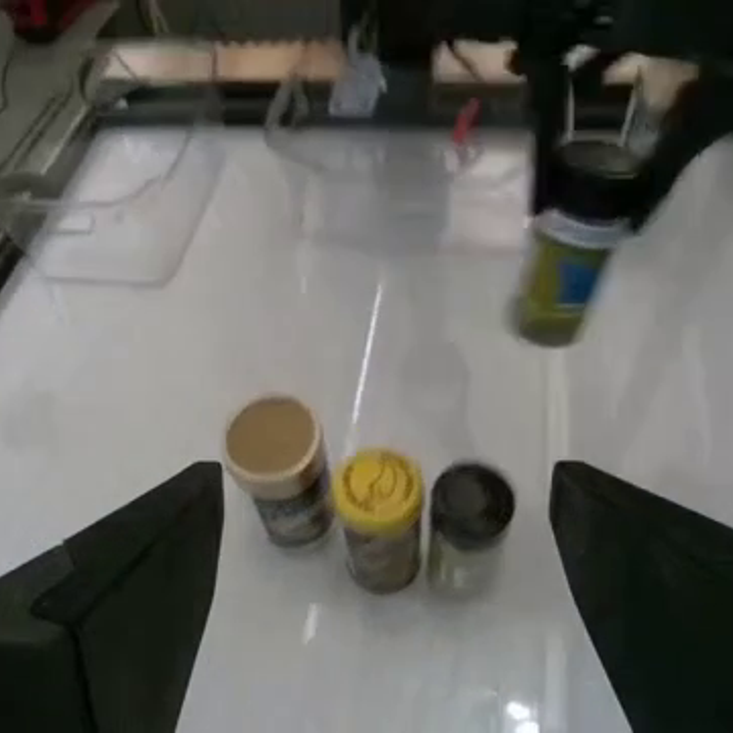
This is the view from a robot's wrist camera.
As a shutter curtain closes across the frame starting from the right, which is hidden last, the green-lidded spice jar at column 579, row 227 or the yellow lid?
Answer: the yellow lid
To slide the green-lidded spice jar at column 579, row 227 until it touches the yellow lid, which way, right or left, must the green-lidded spice jar at column 579, row 227 be pushed as seen in the image?
Answer: left
In a NumPy image array indexed as img[row, col] with row 0 at the top, is the row index of the yellow lid smaller than that of the green-lidded spice jar at column 579, row 227?
Answer: no
If I tell the robot to shift its gripper leftward in the camera frame, will that help it reach the dark-lidded jar at column 471, row 489?
Answer: no
Cutting away the image from the bottom up, is the dark-lidded jar at column 471, row 489 gone before the green-lidded spice jar at column 579, row 227?
Answer: yes
